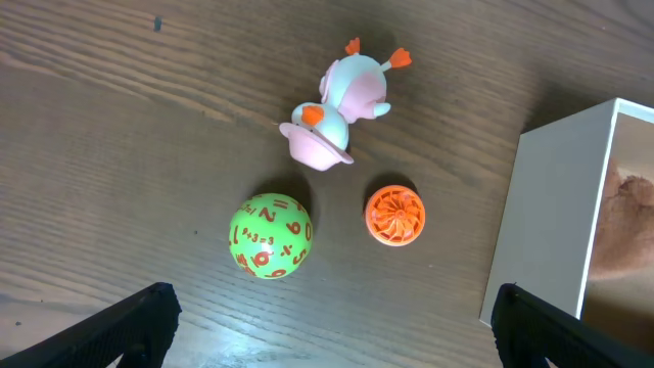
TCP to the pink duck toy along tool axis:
205 mm
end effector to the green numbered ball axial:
123 mm
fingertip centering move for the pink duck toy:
19 mm to the right / 28 mm up
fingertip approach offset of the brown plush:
148 mm
